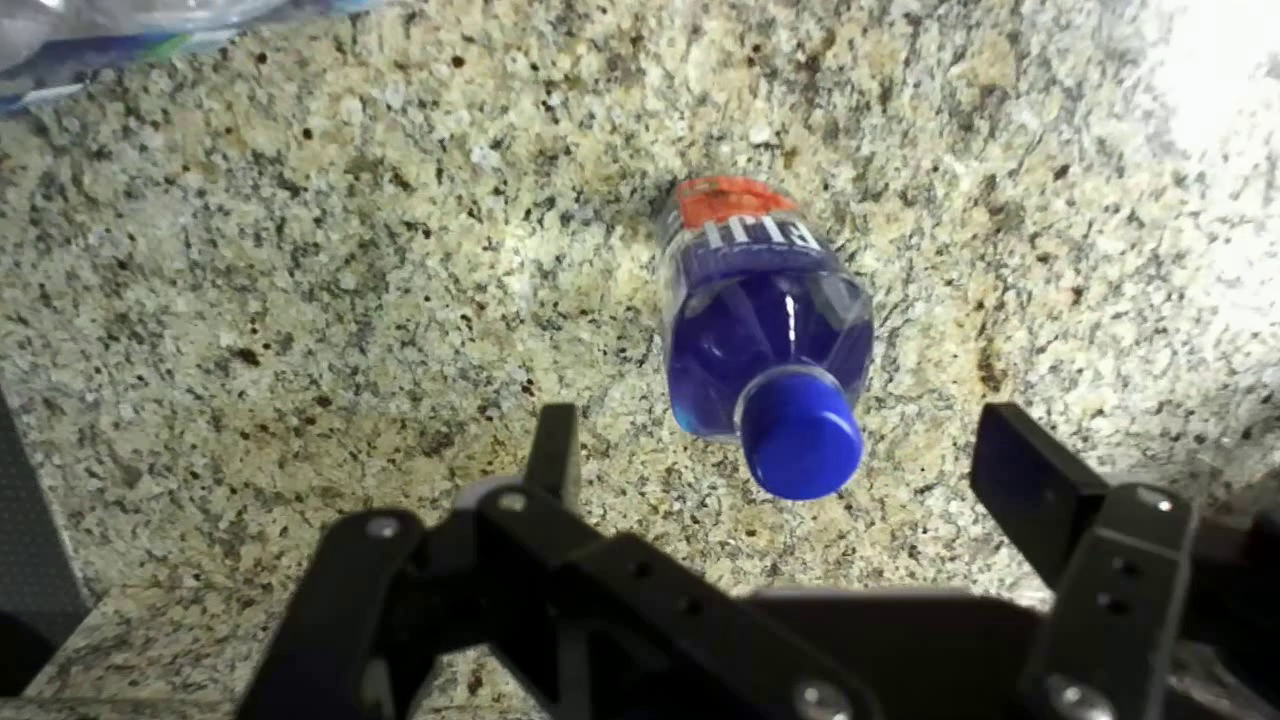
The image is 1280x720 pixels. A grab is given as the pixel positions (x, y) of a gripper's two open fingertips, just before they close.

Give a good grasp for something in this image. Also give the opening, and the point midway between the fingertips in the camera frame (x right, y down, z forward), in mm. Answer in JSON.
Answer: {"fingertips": [[655, 426], [899, 320]], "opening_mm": 75, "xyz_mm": [37, 4, 210]}

